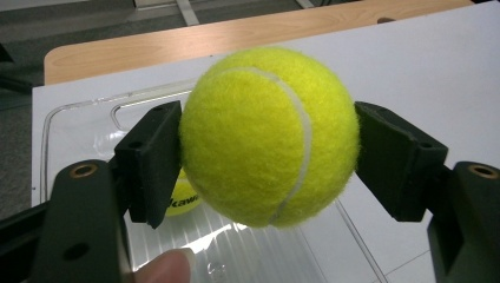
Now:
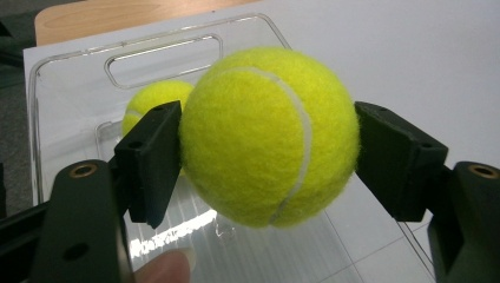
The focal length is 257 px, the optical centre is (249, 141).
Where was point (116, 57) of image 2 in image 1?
[121, 105]
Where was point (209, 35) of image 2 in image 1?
hidden
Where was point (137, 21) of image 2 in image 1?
[140, 62]
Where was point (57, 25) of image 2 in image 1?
[64, 64]
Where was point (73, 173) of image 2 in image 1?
on the gripper
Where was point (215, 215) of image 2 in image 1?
[207, 252]
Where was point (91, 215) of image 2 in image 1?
on the gripper
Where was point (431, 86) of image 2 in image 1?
hidden
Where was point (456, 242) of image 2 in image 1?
on the gripper
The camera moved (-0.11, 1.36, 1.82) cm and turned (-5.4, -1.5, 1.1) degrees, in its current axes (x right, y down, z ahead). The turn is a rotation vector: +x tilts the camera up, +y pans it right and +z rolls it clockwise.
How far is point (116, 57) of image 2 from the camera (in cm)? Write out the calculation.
Match in image 1: (121, 105)
Lens distortion: small
With the camera's turn undone = (121, 105) rotated by (5.4, 1.5, -1.1) degrees = (126, 83)
Parallax in y = 83 - 57 = 26 px
Pixels from centre = 83 - 141 = -58 px
Depth = (focal length · move down - pixels from centre · move ahead) / parallax = (257 · 1.36 - (-58) · 1.82) / 26 = (349.52 - (-105.56)) / 26 = 455.08 / 26 = 17.5 cm
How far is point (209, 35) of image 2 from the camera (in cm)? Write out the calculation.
Match in image 1: hidden, so can't triangulate
Estimated depth ≈ 18.8 cm
